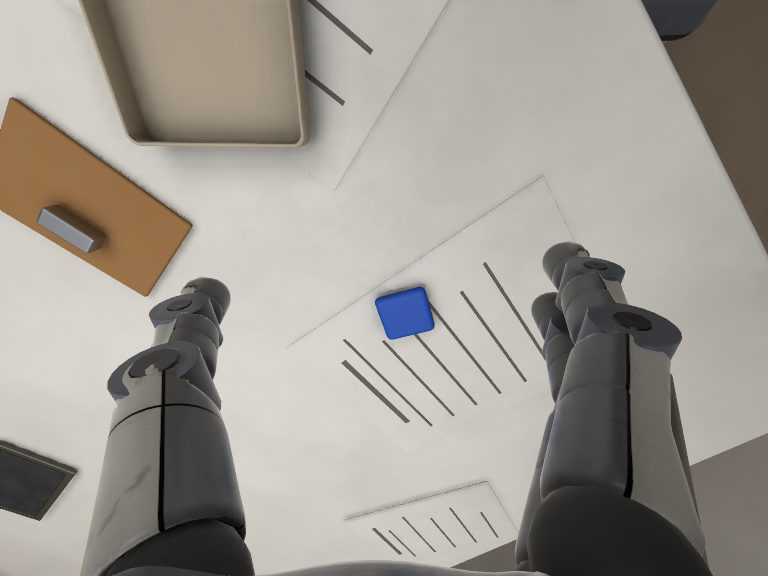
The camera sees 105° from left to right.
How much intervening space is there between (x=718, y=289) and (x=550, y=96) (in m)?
0.317

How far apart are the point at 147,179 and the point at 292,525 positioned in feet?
2.233

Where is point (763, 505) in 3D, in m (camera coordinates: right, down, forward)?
(1.438, 0.824, 1.126)

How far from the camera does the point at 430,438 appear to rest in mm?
480

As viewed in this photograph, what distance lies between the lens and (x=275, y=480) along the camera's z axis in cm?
53.9

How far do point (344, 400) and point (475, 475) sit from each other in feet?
0.959

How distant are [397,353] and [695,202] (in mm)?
362

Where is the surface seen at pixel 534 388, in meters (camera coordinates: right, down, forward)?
(0.217, 0.145, 0.428)

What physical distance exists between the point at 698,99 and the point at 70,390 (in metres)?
1.635

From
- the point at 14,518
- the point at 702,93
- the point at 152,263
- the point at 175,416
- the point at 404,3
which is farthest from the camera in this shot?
the point at 702,93

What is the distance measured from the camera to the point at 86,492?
21.99 inches

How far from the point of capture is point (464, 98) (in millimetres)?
264

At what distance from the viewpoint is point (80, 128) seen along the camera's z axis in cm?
27.5

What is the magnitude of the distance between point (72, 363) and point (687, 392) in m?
0.873

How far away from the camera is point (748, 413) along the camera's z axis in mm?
455

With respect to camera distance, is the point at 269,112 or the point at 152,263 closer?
the point at 269,112

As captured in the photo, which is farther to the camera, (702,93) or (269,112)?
(702,93)

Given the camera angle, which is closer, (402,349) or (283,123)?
(283,123)

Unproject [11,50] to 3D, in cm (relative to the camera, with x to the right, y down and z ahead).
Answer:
(-31.1, -19.8, 24.8)

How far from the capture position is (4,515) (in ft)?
1.961

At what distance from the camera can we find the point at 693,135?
27.7 cm

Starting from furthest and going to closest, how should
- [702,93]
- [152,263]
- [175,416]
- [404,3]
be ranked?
[702,93]
[152,263]
[404,3]
[175,416]

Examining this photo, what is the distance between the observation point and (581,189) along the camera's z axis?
30.0cm
